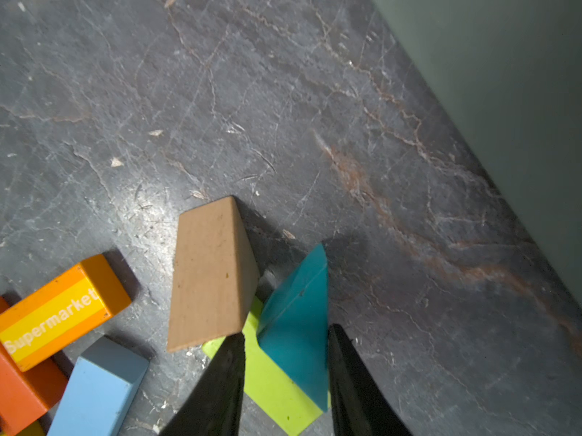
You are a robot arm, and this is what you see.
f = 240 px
What is the vertical displacement of the teal triangular block from the gripper axis in the gripper's own frame (m)? Tell me briefly. Answer: 0.011 metres up in the wrist view.
How far to the side of the end effector does the teal triangular block lie (m)? Tell me briefly. Answer: That's 0.003 metres to the right.
